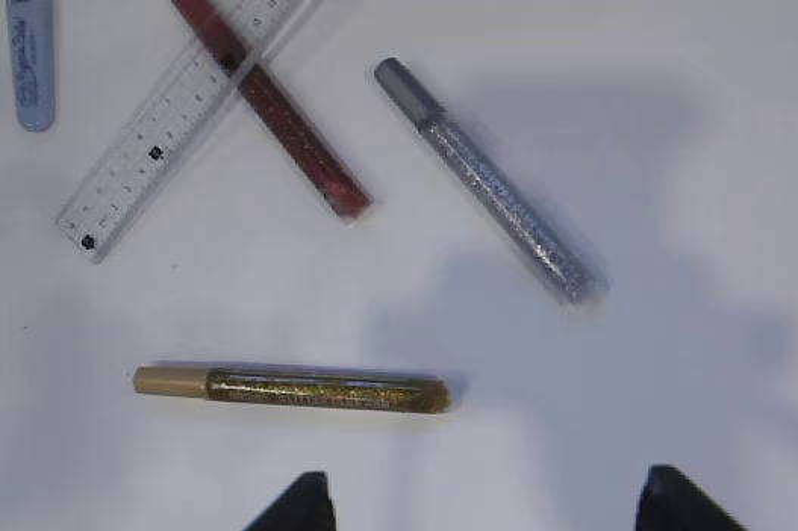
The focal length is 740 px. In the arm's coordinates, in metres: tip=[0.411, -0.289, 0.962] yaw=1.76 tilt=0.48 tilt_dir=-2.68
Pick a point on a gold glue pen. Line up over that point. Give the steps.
Gold glue pen: at (288, 389)
Going straight down, the gripper lands at: (532, 412)
Offset right in the image ≈ -0.097 m
Offset up in the image ≈ 0.009 m
Image right, in the arm's axes = (cos(yaw), sin(yaw)) = (cos(1.76), sin(1.76)) = (-0.188, 0.982)
Image up, in the arm's axes = (-sin(yaw), cos(yaw)) = (-0.982, -0.188)
Move = offset right × image right + offset up × image up = -0.097 × (-0.188, 0.982) + 0.009 × (-0.982, -0.188) = (0.009, -0.097) m
Goal = tip + move = (0.411, -0.289) + (0.009, -0.097) = (0.420, -0.386) m
Distance to move = √(0.009² + (-0.097)²) = 0.097 m
Already lined up (within 0.02 m)? 0.097 ≥ 0.02, so no
